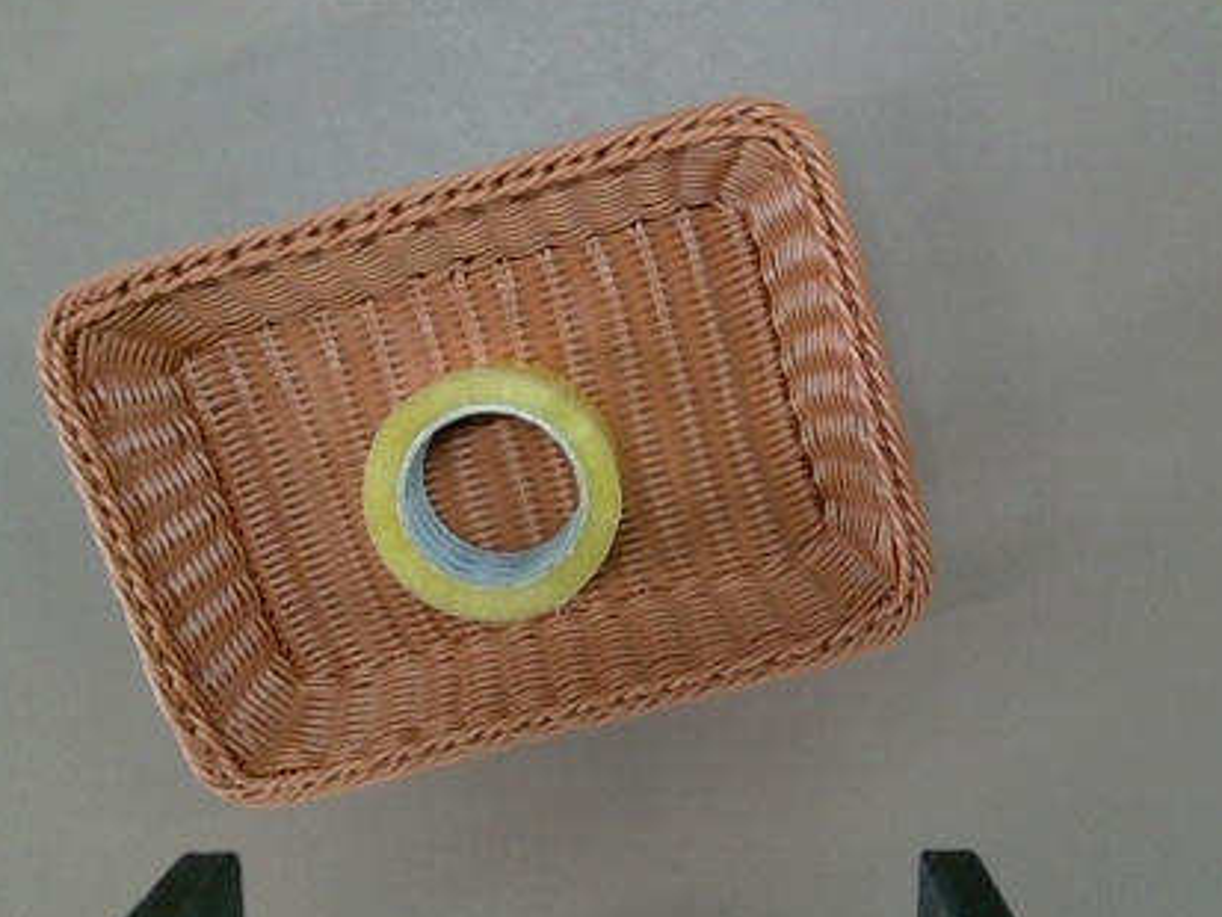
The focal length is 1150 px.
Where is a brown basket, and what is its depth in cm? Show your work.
Position in the image: (664, 261)
Endpoints: (107, 564), (881, 353)
Size in pixels = sqrt((881 - 107)**2 + (564 - 353)**2) = 802 px
Real size ~ 34.1 cm
Depth = focal length * real size / size in pixels = 1150 * 34.1 / 802 = 48.9 cm
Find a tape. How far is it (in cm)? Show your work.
Position in the image: (474, 581)
Endpoints: (365, 492), (619, 492)
Size in pixels = 619 - 365 = 254 px
Real size ~ 10.9 cm
Depth = focal length * real size / size in pixels = 1150 * 10.9 / 254 = 49.4 cm
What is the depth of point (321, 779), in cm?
50.7
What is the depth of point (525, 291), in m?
0.529
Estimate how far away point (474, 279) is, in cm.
52.7
